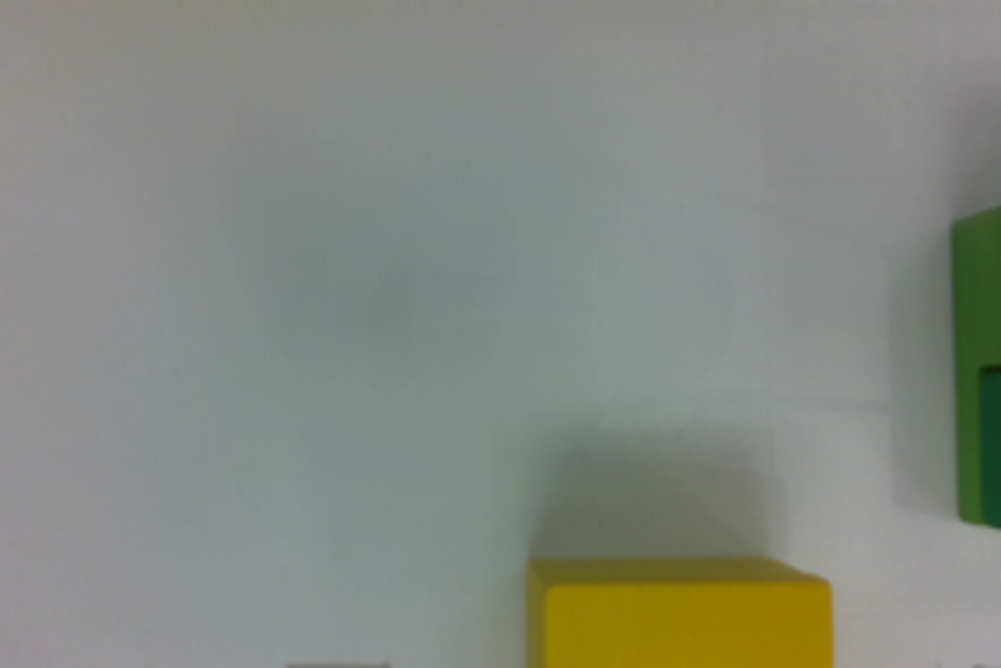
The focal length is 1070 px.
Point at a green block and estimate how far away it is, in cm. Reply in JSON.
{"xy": [971, 295], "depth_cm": 17.4}
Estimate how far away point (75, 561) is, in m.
0.17
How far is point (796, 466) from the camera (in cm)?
17.4
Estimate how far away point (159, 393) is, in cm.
17.2
